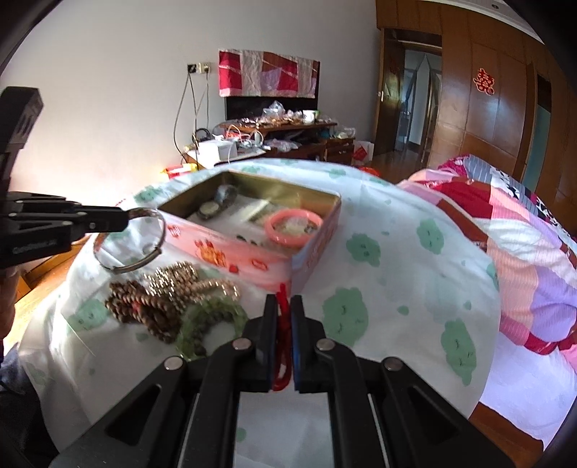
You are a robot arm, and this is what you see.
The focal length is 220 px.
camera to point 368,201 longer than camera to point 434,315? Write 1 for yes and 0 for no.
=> 1
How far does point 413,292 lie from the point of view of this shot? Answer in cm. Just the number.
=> 19.7
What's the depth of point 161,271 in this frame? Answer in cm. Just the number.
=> 21.2
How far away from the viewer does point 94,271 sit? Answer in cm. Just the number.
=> 19.7
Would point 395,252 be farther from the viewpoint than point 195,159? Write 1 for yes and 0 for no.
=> 0
